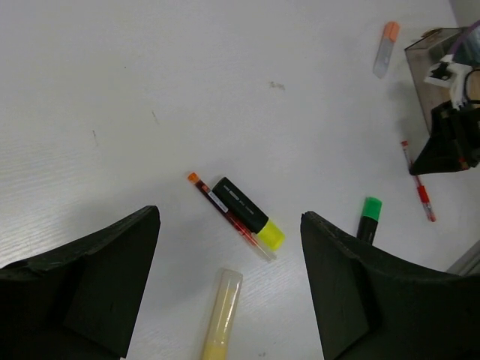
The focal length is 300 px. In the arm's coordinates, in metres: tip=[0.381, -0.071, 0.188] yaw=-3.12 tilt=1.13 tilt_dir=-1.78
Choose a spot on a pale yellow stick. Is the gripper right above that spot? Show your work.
Pale yellow stick: pixel (220, 315)
Where the gripper would land: (160, 227)
Offset right in the image ≈ 0.069 m
Offset up in the image ≈ -0.093 m
Image right, in the arm's axes = (cos(yaw), sin(yaw)) = (cos(-3.12), sin(-3.12)) = (-1.000, -0.022)
Image up, in the arm's axes = (-sin(yaw), cos(yaw)) = (0.022, -1.000)
Move = offset right × image right + offset up × image up = 0.069 × (-1.000, -0.022) + (-0.093) × (0.022, -1.000) = (-0.071, 0.091) m
New position = tip + move = (0.381, -0.071) + (-0.071, 0.091) = (0.310, 0.020) m
Length of the move = √((-0.071)² + 0.091²) = 0.115 m
Lined up (within 0.02 m)? 0.115 ≥ 0.02, so no
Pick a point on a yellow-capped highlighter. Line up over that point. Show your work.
Yellow-capped highlighter: pixel (247, 214)
Where the gripper would land: (160, 227)
Offset right in the image ≈ 0.095 m
Offset up in the image ≈ 0.016 m
Image right, in the arm's axes = (cos(yaw), sin(yaw)) = (cos(-3.12), sin(-3.12)) = (-1.000, -0.022)
Image up, in the arm's axes = (-sin(yaw), cos(yaw)) = (0.022, -1.000)
Move = offset right × image right + offset up × image up = 0.095 × (-1.000, -0.022) + 0.016 × (0.022, -1.000) = (-0.095, -0.018) m
New position = tip + move = (0.381, -0.071) + (-0.095, -0.018) = (0.286, -0.089) m
Length of the move = √((-0.095)² + (-0.018)²) = 0.097 m
Already lined up (within 0.02 m)? 0.097 ≥ 0.02, so no
